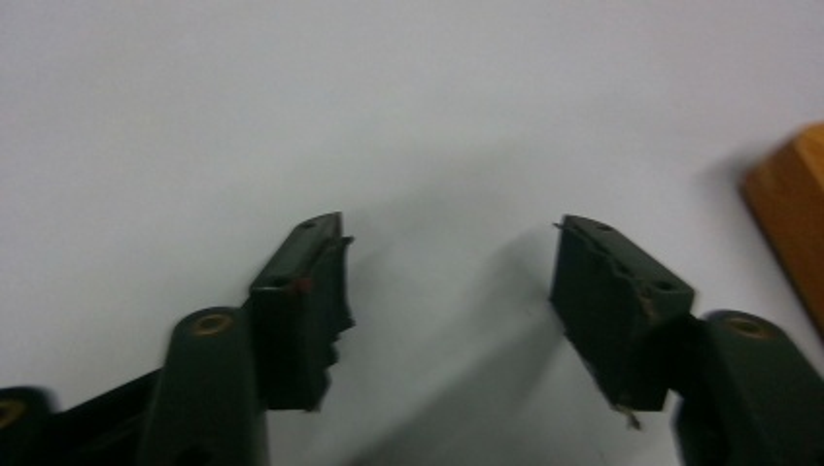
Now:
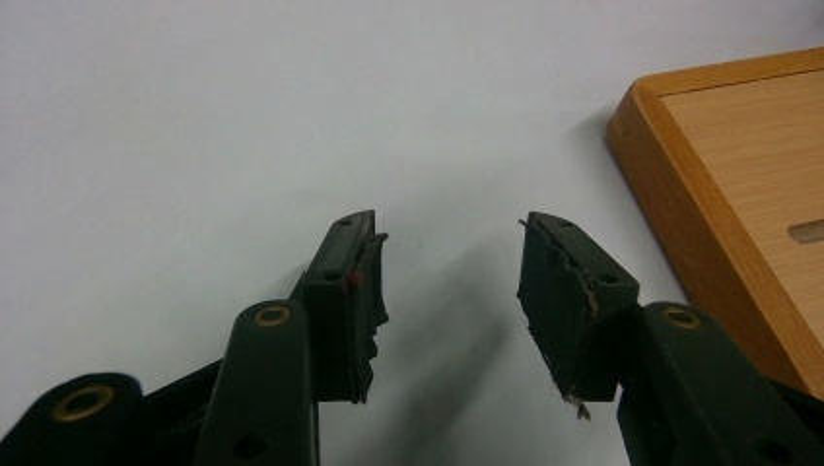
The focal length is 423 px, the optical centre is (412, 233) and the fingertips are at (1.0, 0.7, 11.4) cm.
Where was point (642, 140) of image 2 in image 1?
[804, 203]
